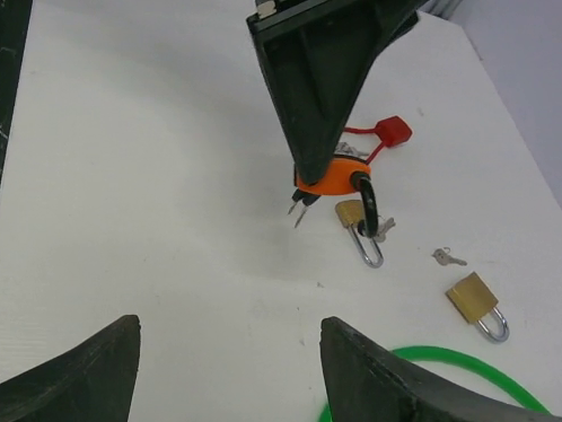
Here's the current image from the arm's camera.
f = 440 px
(1) How much space is there between your fingertips and the key at x=444, y=257 in mm?
Solution: 398
(2) Before grasping the padlock at x=471, y=296, does the gripper need to go left?
Solution: no
(3) What is the projected distance from the fingertips to the padlock at x=471, y=296 along the approach direction in mm?
Solution: 184
